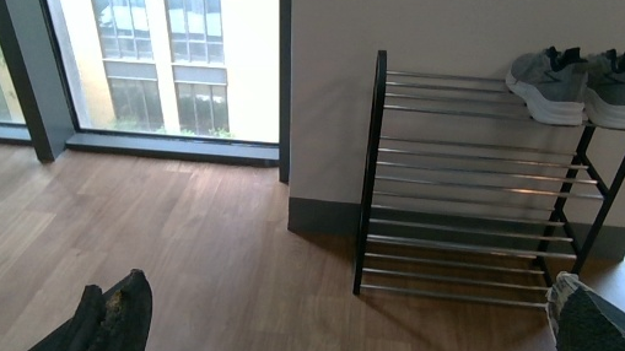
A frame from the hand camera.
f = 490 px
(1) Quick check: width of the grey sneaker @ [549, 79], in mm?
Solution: 133 millimeters.
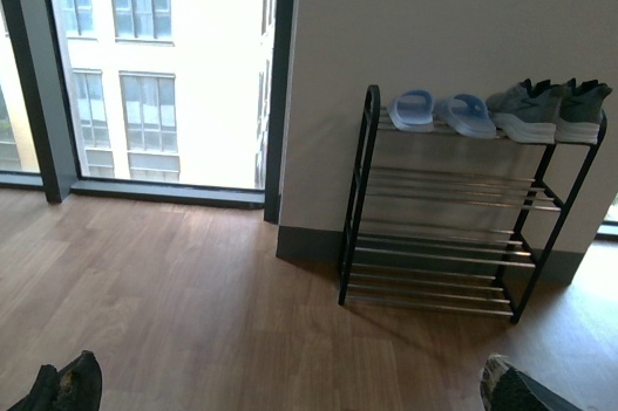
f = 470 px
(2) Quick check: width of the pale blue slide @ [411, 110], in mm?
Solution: 99 millimeters.
